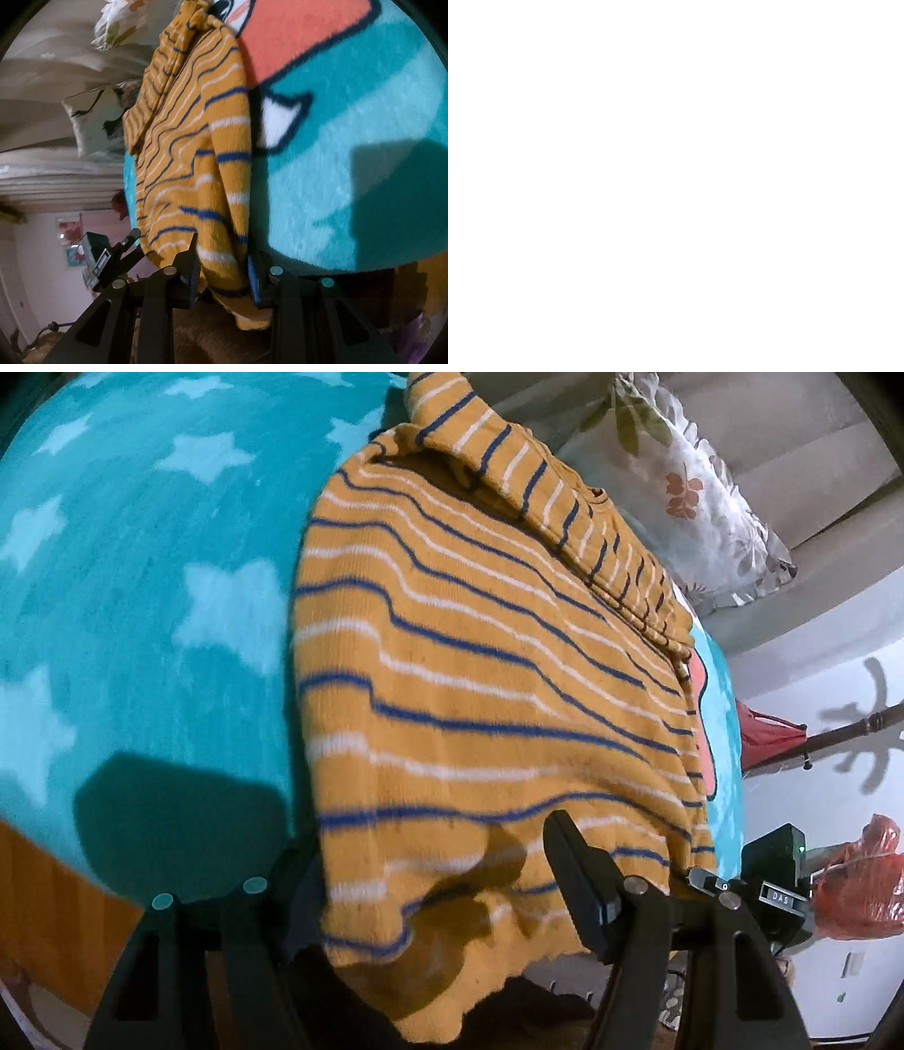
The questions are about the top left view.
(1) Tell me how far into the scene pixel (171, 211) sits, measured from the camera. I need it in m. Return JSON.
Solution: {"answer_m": 0.187}
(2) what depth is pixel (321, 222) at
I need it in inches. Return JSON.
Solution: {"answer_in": 3.1}
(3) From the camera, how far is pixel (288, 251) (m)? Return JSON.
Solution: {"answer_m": 0.094}
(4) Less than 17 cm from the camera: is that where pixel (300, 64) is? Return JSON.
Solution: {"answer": true}
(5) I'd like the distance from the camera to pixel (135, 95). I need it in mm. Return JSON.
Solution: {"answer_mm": 461}
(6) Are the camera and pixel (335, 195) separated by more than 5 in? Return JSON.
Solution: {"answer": false}
